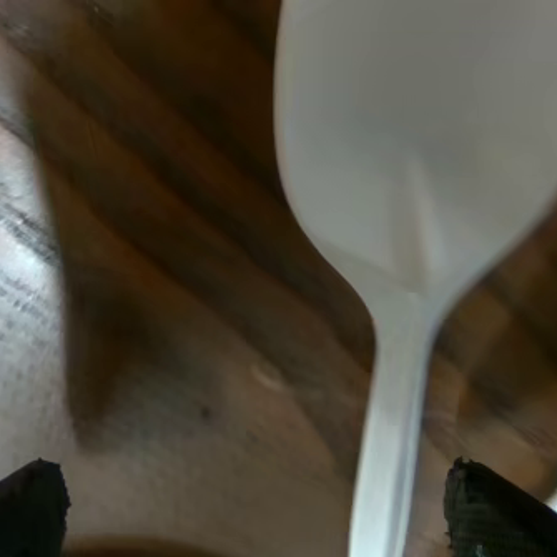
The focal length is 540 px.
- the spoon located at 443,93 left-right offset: Right 1in
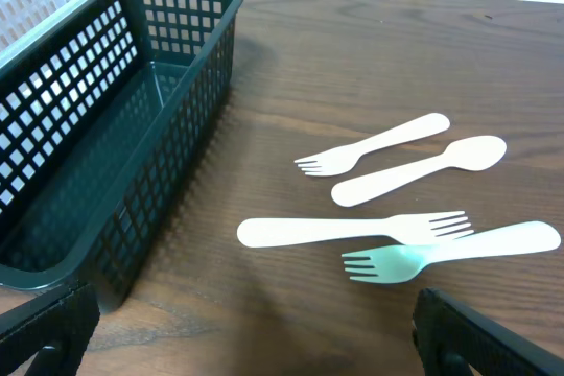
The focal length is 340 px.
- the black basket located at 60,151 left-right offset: Left 6in
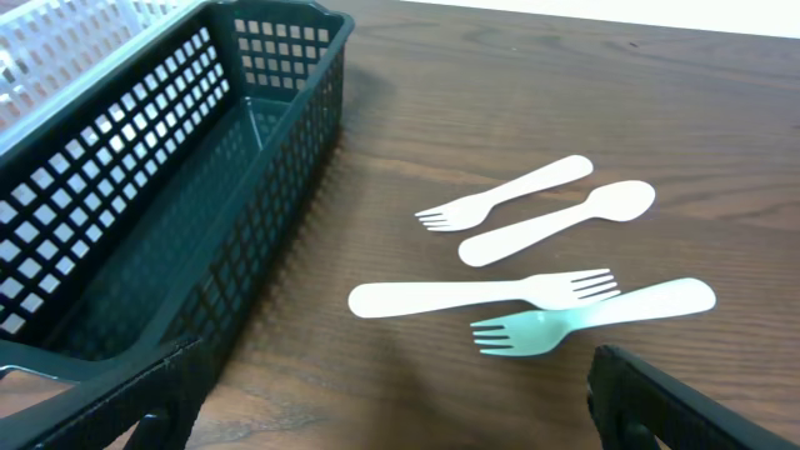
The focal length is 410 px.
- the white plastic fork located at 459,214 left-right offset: Right 2in
